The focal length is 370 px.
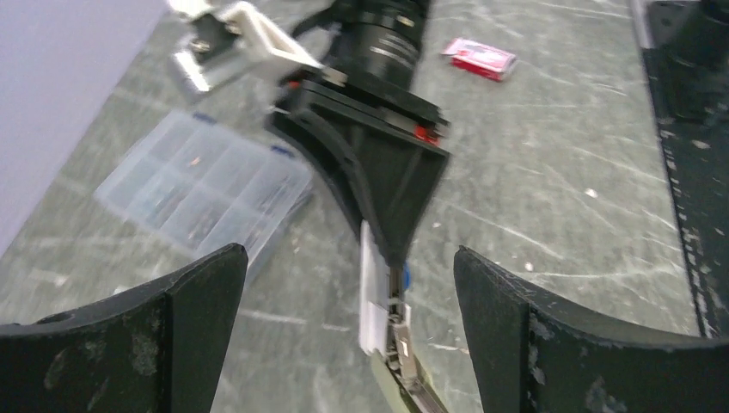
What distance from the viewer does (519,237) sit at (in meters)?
0.361

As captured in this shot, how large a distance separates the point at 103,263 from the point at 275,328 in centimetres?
21.6

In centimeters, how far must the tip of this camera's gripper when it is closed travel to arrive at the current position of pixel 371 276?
11.0

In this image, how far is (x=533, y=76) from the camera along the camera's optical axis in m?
0.457

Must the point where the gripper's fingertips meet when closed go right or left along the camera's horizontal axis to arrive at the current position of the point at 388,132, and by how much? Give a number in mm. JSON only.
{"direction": "right", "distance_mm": 20}

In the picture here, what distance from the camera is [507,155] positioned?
407mm

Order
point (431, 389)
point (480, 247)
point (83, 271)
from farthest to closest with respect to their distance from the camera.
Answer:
point (83, 271), point (480, 247), point (431, 389)

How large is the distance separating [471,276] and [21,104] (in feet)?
1.808

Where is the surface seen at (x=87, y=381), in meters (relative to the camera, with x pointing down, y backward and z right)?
(0.030, -0.065, -0.049)

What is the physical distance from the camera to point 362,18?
21.6 cm

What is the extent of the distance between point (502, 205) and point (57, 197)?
527mm

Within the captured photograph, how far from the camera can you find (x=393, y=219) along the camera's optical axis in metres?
0.229

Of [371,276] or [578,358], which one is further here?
[371,276]

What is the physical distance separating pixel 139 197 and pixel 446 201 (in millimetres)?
324

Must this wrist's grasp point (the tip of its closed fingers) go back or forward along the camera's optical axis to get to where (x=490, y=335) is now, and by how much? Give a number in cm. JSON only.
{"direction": "back", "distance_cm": 4.4}

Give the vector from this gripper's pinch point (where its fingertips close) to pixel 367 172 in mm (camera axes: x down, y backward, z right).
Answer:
(-38, -64, 8)

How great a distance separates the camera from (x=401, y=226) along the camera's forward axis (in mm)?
233

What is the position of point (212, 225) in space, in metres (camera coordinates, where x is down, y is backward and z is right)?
(0.017, -0.365, -0.149)

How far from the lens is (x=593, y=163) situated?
38.9 cm

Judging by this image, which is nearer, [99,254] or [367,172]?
[367,172]

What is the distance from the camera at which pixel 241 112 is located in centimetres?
48.6

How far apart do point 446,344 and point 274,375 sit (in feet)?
0.507

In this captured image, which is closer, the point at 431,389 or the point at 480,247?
the point at 431,389

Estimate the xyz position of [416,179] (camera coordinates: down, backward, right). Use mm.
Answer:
(-18, -230, 33)

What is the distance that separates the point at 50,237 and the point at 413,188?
0.444 meters

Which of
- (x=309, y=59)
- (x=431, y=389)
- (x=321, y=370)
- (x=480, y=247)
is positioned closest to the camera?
(x=309, y=59)

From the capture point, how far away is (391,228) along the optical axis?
0.230m
